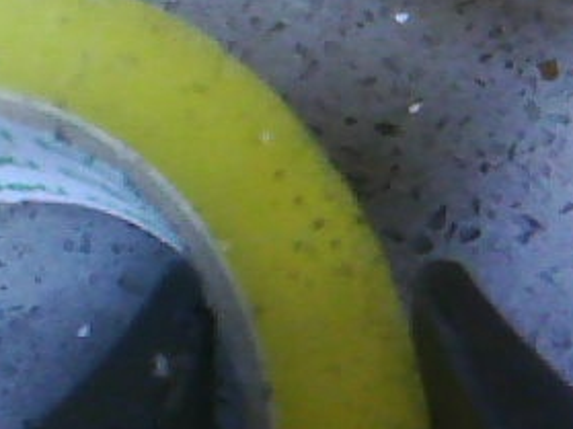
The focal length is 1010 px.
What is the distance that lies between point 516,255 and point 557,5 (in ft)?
0.132

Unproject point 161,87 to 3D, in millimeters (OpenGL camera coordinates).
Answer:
(-12, 13, -99)

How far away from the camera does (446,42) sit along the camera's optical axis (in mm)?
155

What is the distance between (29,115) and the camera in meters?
0.101

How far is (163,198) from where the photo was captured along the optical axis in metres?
0.098

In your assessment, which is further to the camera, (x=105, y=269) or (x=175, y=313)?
(x=105, y=269)

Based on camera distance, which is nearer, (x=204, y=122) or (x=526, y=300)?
(x=204, y=122)

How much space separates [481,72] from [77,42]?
74 millimetres

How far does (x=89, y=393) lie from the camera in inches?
3.35

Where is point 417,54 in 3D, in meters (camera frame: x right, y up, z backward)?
(0.020, 0.025, -0.155)

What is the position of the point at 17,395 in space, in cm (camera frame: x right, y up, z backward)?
(-3.8, -2.5, -15.1)

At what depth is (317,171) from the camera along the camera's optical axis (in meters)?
0.100

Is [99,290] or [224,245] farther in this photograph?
[99,290]

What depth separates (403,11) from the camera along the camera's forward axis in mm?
157

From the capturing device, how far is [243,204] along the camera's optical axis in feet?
0.319

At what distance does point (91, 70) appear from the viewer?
0.099m

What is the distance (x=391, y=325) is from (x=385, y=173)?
57mm

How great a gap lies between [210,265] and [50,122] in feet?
0.071

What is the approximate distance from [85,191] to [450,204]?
53 millimetres

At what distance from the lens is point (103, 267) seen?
6.02 inches
